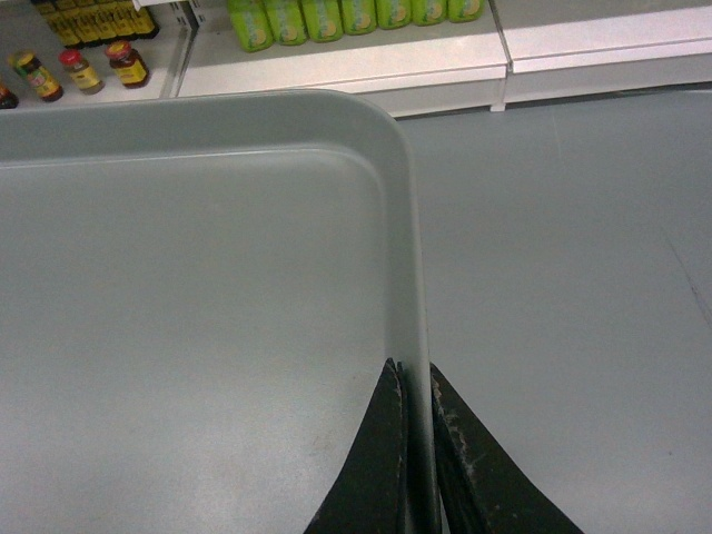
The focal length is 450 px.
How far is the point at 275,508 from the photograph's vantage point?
90mm

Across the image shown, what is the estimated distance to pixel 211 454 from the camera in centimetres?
9.9

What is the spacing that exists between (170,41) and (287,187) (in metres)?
1.451

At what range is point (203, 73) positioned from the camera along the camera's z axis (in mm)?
1249

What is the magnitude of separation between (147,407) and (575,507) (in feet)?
2.664

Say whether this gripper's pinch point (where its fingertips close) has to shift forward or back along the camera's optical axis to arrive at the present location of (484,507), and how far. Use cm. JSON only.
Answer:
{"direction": "back", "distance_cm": 4.0}

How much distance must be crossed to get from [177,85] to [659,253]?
1.275 meters

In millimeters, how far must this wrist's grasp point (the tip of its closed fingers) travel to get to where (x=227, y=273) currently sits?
59

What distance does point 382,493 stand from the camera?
0.063 metres

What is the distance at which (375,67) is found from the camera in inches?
46.03

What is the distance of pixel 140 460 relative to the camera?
0.332ft

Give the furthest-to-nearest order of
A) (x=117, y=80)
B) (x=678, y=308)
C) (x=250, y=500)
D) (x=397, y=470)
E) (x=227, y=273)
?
(x=117, y=80), (x=678, y=308), (x=227, y=273), (x=250, y=500), (x=397, y=470)

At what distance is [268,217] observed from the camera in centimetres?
13.6

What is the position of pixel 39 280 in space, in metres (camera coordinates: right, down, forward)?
(-0.095, 0.002, 0.129)

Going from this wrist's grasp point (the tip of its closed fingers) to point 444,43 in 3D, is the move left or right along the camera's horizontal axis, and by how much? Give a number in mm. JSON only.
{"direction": "right", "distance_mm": 203}

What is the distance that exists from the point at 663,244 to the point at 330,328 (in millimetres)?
1026

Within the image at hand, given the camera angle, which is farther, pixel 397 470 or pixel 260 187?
pixel 260 187

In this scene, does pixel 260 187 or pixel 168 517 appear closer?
pixel 168 517

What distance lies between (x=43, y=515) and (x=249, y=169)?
10.3 centimetres

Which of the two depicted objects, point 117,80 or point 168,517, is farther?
point 117,80

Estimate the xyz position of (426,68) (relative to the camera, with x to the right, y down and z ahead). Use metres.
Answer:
(0.159, -0.532, 1.142)

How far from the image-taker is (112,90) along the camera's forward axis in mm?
1172

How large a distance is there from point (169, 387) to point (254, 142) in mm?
79

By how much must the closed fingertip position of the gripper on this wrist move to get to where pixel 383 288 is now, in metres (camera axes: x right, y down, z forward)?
(-0.004, -0.019, 0.019)

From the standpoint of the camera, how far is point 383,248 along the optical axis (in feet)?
0.408

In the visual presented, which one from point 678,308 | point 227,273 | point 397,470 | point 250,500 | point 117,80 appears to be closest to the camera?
point 397,470

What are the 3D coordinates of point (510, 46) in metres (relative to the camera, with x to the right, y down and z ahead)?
(0.373, -0.588, 1.138)
